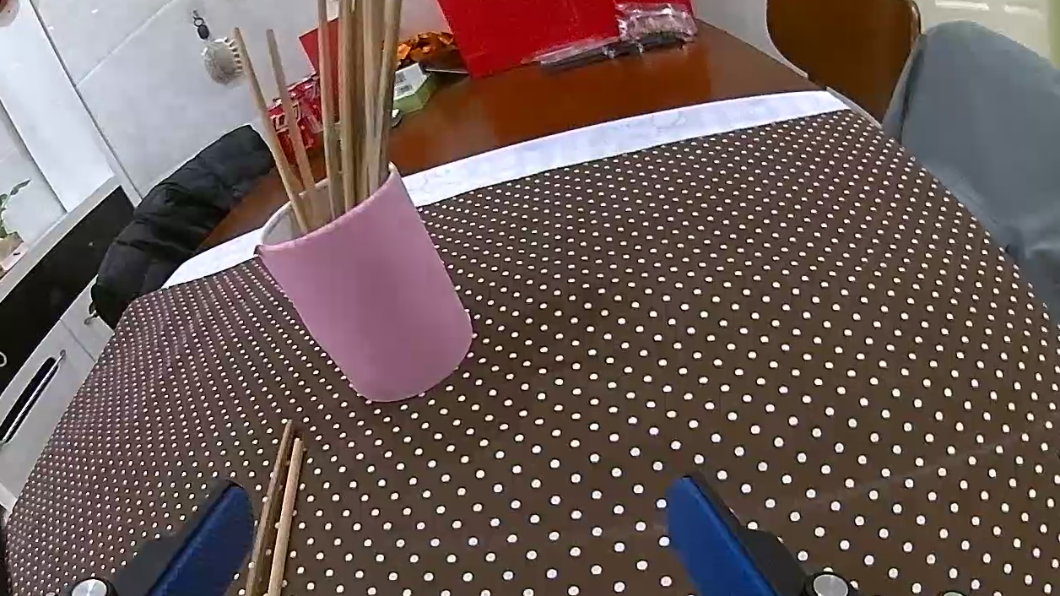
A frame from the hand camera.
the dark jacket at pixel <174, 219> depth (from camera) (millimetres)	763
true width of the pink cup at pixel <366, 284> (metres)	0.078
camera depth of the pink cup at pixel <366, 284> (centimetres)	24.2
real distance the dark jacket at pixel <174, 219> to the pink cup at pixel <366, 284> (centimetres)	70.0
